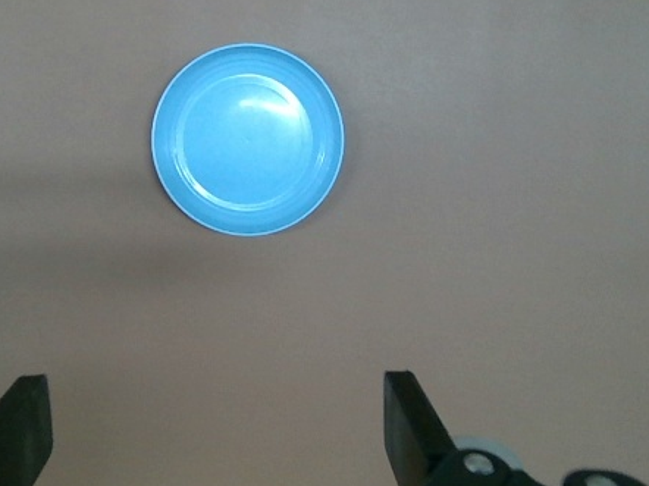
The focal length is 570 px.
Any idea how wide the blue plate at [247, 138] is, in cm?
20.0

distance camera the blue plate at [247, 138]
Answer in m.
0.601

